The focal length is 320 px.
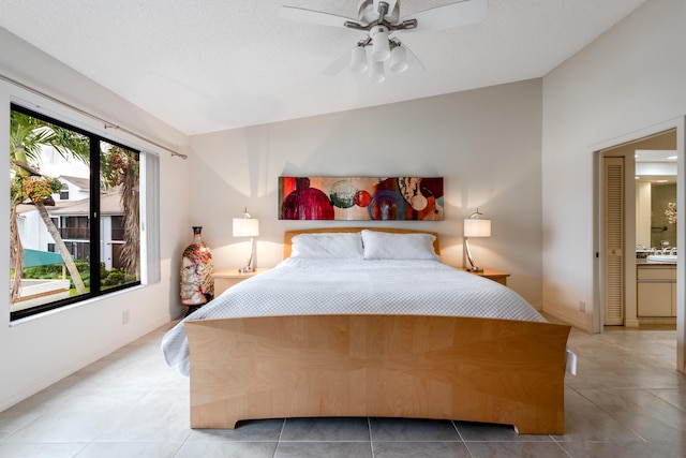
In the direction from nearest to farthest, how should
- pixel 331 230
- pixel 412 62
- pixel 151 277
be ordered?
pixel 412 62 < pixel 151 277 < pixel 331 230

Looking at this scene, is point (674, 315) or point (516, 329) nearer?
point (516, 329)

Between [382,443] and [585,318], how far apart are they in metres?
2.92

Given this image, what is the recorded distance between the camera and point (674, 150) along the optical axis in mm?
3863

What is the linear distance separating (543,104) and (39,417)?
17.9 feet

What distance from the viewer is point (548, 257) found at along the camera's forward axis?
3.97 meters

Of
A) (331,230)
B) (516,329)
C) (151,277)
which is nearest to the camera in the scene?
(516,329)

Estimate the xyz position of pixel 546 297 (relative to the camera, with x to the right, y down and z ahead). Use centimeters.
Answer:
(252, 85, 402)

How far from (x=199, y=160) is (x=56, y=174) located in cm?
173

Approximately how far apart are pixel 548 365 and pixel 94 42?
3387mm

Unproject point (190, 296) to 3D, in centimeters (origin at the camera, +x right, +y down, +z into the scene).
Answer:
(-173, 76, 366)

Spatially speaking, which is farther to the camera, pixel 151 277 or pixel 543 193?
pixel 543 193

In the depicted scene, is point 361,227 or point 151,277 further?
point 361,227

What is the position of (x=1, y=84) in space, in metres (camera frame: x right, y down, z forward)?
(-2.06, -0.87, 1.95)

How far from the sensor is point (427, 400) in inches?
67.5

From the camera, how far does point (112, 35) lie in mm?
2123

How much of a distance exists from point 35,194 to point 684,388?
4710mm

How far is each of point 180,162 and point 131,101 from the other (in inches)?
37.8

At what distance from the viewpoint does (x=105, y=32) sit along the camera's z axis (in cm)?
209

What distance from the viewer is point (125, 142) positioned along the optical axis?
9.96 feet

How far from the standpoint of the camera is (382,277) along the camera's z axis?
238 centimetres

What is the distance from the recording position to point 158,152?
3488 millimetres

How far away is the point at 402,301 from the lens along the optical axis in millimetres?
1806
